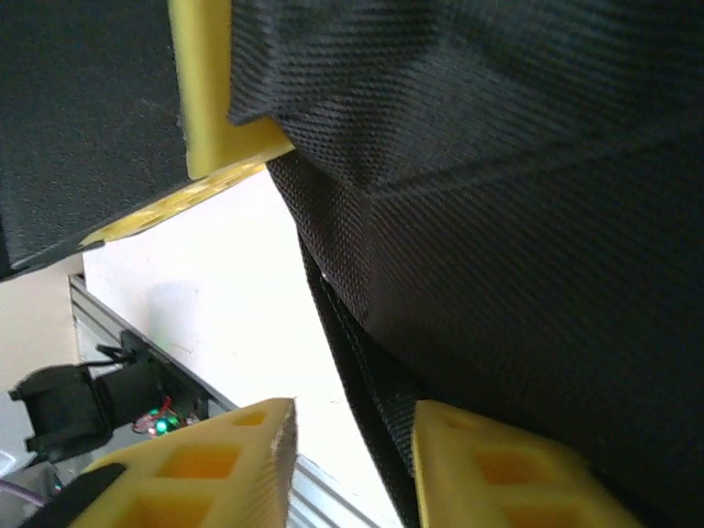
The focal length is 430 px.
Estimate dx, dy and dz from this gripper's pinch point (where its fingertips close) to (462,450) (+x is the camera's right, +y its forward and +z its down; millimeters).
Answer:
(17, -25, -4)

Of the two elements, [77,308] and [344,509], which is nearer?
[344,509]

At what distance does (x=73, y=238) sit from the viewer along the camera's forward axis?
2.91 inches

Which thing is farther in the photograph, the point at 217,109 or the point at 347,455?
the point at 347,455

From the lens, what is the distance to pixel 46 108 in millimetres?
69

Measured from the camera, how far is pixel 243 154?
77mm

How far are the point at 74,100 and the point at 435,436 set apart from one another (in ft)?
0.27

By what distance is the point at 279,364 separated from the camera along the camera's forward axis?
13.75 inches

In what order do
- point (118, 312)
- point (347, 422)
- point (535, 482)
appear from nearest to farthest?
point (535, 482)
point (347, 422)
point (118, 312)

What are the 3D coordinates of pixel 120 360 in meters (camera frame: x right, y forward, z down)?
(-0.291, 0.545, 0.122)

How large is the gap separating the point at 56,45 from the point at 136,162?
21mm

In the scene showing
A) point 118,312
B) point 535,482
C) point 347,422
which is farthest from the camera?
point 118,312

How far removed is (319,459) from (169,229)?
0.867ft

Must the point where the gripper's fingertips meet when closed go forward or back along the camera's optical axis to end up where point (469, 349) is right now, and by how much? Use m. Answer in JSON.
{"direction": "back", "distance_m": 0.023}

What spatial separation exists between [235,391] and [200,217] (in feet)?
0.54

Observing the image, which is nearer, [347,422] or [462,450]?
[462,450]

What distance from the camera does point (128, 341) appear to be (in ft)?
1.80

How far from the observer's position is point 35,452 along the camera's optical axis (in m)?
0.38

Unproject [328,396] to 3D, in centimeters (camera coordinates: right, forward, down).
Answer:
(-1.6, 31.5, 9.7)

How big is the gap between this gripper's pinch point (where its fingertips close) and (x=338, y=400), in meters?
0.23

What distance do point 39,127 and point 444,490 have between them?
0.09 meters

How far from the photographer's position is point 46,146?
0.231 feet

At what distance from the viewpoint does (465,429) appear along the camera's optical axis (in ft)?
0.25

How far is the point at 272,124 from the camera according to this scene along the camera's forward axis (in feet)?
0.26

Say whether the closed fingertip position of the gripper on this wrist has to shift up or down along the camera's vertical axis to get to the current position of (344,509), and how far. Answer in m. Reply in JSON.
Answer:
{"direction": "down", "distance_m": 0.153}

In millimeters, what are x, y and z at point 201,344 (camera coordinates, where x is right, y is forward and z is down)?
(-149, 434, 81)
